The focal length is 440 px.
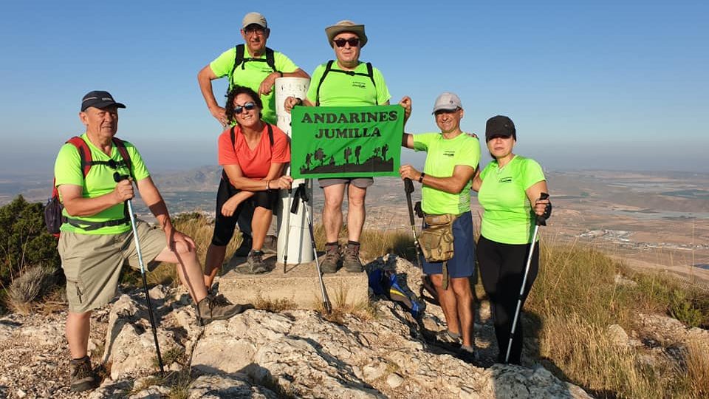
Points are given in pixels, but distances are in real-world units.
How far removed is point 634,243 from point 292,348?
13.7 meters

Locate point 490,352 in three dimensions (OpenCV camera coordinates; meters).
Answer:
(1.77, 1.98, 5.66)

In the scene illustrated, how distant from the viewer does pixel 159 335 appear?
432 centimetres

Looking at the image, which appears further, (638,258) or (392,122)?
(638,258)

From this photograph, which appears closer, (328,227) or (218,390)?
(218,390)

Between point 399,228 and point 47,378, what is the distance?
7.73 meters

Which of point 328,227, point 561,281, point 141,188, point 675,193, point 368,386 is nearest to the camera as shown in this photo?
point 368,386

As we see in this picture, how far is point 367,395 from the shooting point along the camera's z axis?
3.37 metres

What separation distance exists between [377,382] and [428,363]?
1.69 ft

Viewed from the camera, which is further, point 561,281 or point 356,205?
point 561,281

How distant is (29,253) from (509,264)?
6732 millimetres

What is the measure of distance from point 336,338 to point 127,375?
6.20ft

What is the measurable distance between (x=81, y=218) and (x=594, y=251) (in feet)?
29.3

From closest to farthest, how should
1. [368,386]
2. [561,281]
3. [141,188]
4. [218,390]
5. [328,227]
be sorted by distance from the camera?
[218,390] → [368,386] → [141,188] → [328,227] → [561,281]

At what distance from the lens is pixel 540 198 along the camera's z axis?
407 centimetres

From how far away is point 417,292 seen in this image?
22.5 feet

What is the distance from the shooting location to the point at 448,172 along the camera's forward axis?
4.67m

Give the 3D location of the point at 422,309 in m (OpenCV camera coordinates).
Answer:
(0.99, 1.59, 6.34)

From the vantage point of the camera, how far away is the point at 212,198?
57.5 meters

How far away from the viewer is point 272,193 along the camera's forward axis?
514 cm

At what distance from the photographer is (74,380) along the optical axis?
3916 millimetres

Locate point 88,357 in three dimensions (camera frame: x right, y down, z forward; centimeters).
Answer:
(-250, 149, 412)

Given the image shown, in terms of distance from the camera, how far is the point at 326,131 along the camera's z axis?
16.3 feet
